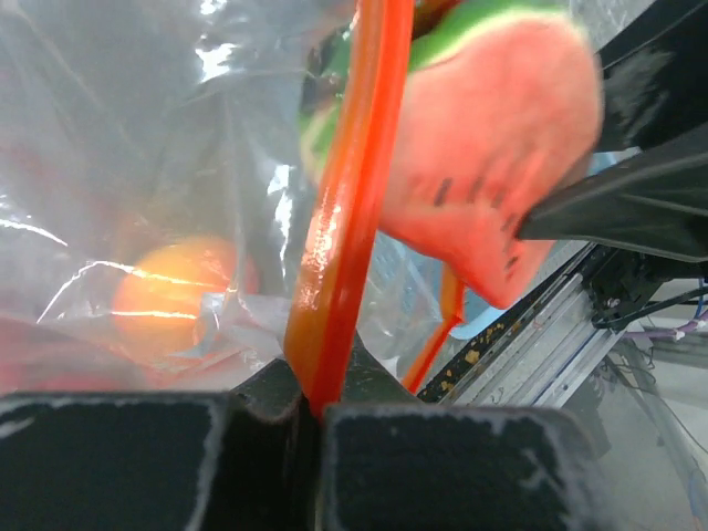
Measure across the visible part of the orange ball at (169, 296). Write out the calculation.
Actual span: about 9.9 cm
Edges: (142, 364), (193, 237)
Span in the image = sqrt((193 - 142)^2 + (364 - 237)^2) = 137 px
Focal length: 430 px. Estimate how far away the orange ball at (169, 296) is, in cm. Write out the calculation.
Distance from the camera = focal length * actual span / span in the image = 430 * 9.9 / 137 = 31.1 cm
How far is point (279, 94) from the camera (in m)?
0.350
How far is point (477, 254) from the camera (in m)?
0.147
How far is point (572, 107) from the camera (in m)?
0.130
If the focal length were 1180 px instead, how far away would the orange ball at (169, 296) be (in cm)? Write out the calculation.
Distance from the camera = focal length * actual span / span in the image = 1180 * 9.9 / 137 = 85.3 cm
